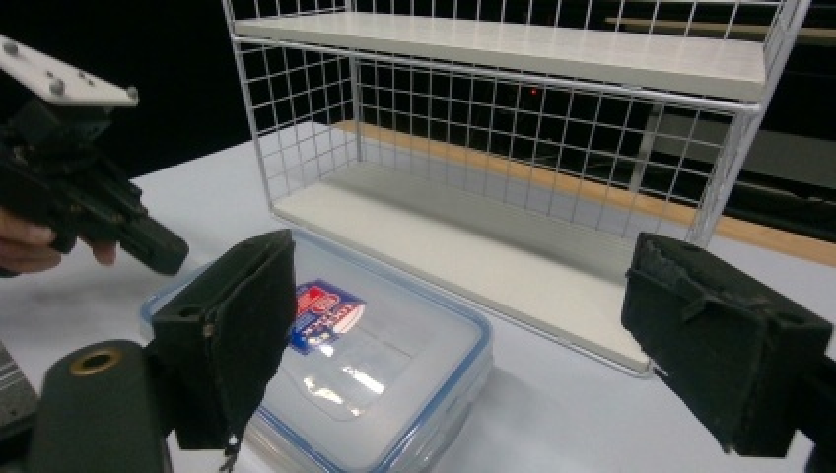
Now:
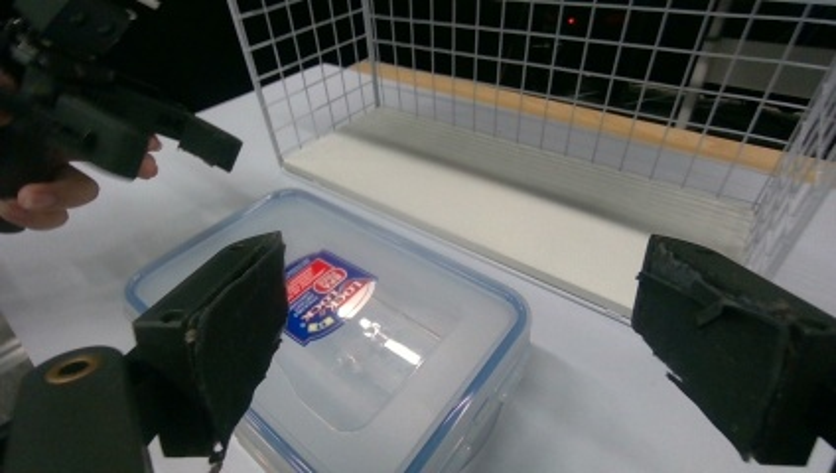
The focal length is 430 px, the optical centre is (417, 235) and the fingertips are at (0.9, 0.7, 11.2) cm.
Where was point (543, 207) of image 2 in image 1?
[505, 252]
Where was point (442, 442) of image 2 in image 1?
[421, 429]
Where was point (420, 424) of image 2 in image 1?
[403, 415]
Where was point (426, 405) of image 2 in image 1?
[408, 400]
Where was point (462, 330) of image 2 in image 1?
[436, 343]
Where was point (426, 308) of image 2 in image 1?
[407, 326]
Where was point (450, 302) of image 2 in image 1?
[426, 322]
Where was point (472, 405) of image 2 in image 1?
[445, 401]
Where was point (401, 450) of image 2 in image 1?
[387, 434]
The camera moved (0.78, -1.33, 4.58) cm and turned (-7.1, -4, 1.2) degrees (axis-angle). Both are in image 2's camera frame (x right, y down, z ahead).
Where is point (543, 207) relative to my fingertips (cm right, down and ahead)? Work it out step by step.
Match in image 1: (505, 252)
Lens distortion: small
With the camera's turn undone = (505, 252) rotated by (7.1, 4, -1.2) degrees = (537, 196)
Parallax in y = 196 - 207 = -11 px
Pixels from centre = 196 - 235 = -39 px
Depth = (focal length · move down - pixels from centre · move ahead) / parallax = (430 · (-1.33) - (-39) · 4.58) / (-11) = (-571.9 - (-178.62)) / (-11) = -393.28 / (-11) = 35.8 cm
Right of the camera = (x - centre x) · depth / focal length = (543 - 417) · 35.8 / 430 = 10.5 cm
Down from the camera = (y - centre y) · depth / focal length = (207 - 235) · 35.8 / 430 = -2.3 cm
Offset = (right, down, depth) - fingertips = (10.5, -2.3, 35.8) - (0.9, 0.7, 11.2) = (9.6, -3.0, 24.6) cm
Would the fingertips close on that exact spot? no
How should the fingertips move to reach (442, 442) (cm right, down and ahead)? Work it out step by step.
Match in image 1: (421, 429)
Lens distortion: small
With the camera's turn undone = (421, 429) rotated by (7.1, 4, -1.2) degrees = (454, 368)
Parallax in y = 368 - 442 = -74 px
Pixels from centre = 368 - 235 = 133 px
Depth = (focal length · move down - pixels from centre · move ahead) / parallax = (430 · (-1.33) - 133 · 4.58) / (-74) = (-571.9 - 609.14) / (-74) = -1181.04 / (-74) = 16.0 cm
Right of the camera = (x - centre x) · depth / focal length = (442 - 417) · 16.0 / 430 = 0.9 cm
Down from the camera = (y - centre y) · depth / focal length = (442 - 235) · 16.0 / 430 = 7.7 cm
Offset = (right, down, depth) - fingertips = (0.9, 7.7, 16.0) - (0.9, 0.7, 11.2) = (0.0, 7.0, 4.8) cm
Would the fingertips close on that exact spot? no
